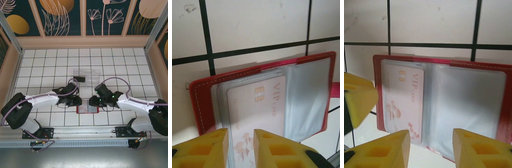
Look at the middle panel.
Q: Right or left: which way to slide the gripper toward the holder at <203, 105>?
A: Left
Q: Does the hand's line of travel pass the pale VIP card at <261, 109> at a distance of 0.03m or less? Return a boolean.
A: True
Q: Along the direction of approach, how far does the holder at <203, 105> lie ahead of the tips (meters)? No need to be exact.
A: 0.01m
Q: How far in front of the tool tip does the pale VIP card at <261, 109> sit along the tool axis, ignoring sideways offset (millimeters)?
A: 18mm
